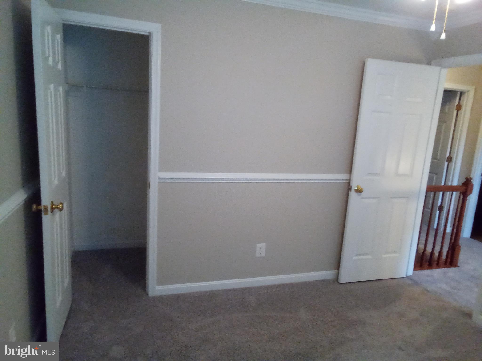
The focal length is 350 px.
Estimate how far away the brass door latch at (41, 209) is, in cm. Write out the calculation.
Opposite edges: (31, 208), (48, 210)
Physical size ≈ 9.7 cm
Size in the image = √((48 − 31)² + (210 − 208)²) = 17 px
Depth = focal length × physical size ÷ size in the image = 350 × 9.7 ÷ 17 = 199.7 cm
